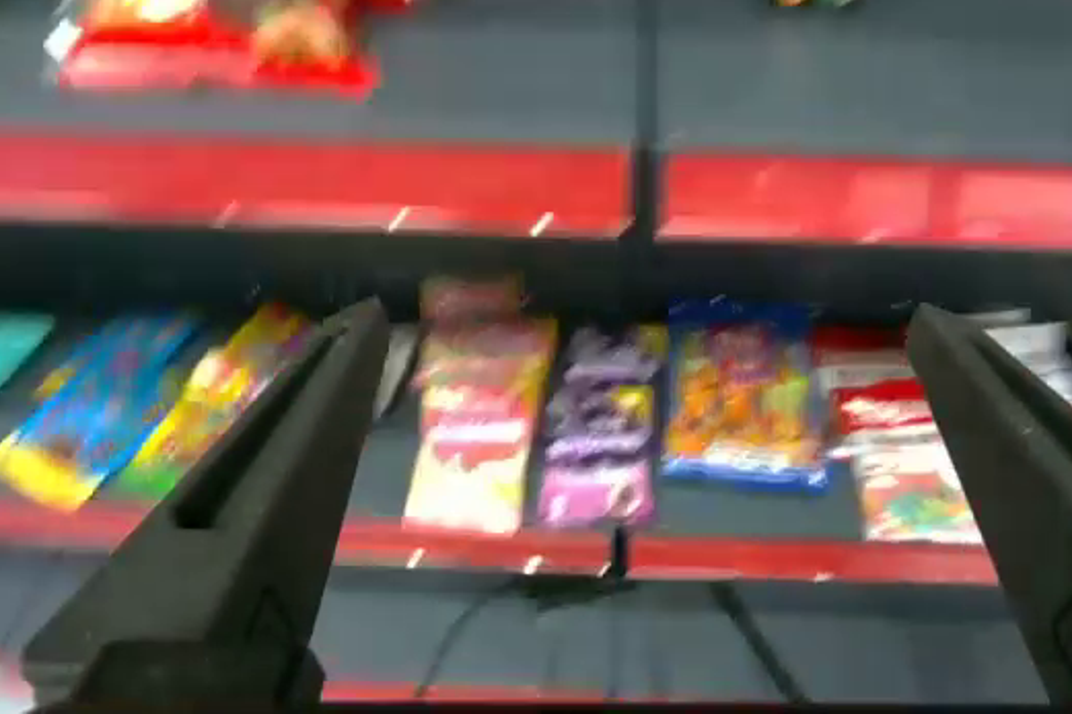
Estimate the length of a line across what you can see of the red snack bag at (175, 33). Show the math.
Actual span ≈ 16.4 cm
Opposite edges: (75, 33), (350, 33)
Span in pixels = 350 − 75 = 275 px
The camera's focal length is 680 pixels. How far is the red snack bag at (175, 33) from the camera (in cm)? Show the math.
Distance = focal length × actual span / span in pixels = 680 × 16.4 / 275 = 40.6 cm
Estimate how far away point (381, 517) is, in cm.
64.7
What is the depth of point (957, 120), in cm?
35.6
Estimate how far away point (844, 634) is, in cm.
94.0
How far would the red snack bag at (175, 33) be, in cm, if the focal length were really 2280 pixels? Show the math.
Distance = focal length × actual span / span in pixels = 2280 × 16.4 / 275 = 136.0 cm
